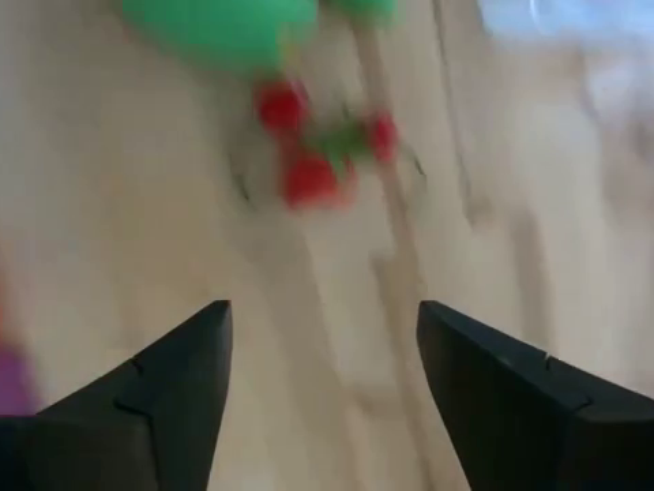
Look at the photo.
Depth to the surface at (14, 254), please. 0.174 meters.
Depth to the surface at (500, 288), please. 0.254 meters.
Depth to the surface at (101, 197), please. 0.182 meters.
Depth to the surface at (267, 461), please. 0.225 meters.
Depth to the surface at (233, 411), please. 0.215 meters.
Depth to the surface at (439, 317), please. 0.097 meters.
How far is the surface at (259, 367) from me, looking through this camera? 0.216 meters.
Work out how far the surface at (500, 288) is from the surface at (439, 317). 0.173 meters.
